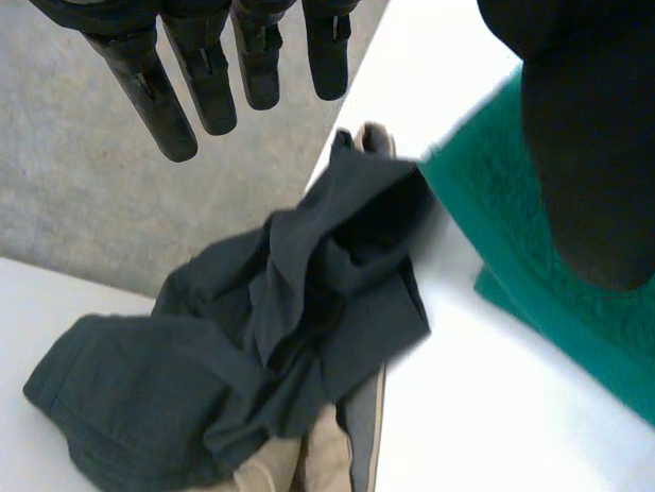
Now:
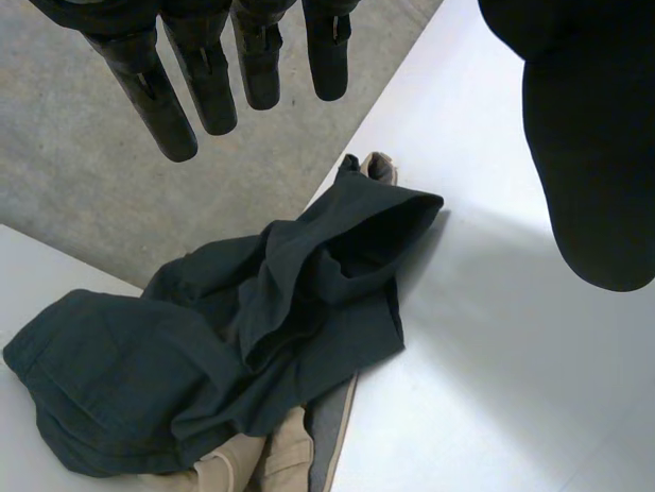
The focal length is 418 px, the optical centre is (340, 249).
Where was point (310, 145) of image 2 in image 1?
[299, 123]
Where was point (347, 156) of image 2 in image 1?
[339, 132]
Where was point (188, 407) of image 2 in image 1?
[217, 419]
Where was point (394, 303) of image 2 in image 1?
[412, 285]
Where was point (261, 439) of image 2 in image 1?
[297, 440]
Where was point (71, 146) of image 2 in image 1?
[55, 166]
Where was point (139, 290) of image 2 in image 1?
[151, 303]
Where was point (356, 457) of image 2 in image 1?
[396, 451]
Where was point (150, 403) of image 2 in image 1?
[178, 421]
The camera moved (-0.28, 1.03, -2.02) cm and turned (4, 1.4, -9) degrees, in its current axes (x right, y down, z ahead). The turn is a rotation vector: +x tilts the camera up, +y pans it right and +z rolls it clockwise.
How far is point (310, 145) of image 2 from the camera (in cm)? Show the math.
In image 1: (299, 123)
Lens distortion: small
Without the rotation = (299, 123) rotated by (-4, -1.4, 9) degrees = (307, 148)
Shift in x = 307 - 310 = -3 px, too small to triangulate
Depth ≈ 63.1 cm
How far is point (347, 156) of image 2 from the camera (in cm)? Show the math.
In image 1: (339, 132)
Lens distortion: small
Without the rotation = (339, 132) rotated by (-4, -1.4, 9) degrees = (345, 163)
Shift in y = 163 - 156 = 7 px, too small to triangulate
Depth ≈ 41.6 cm
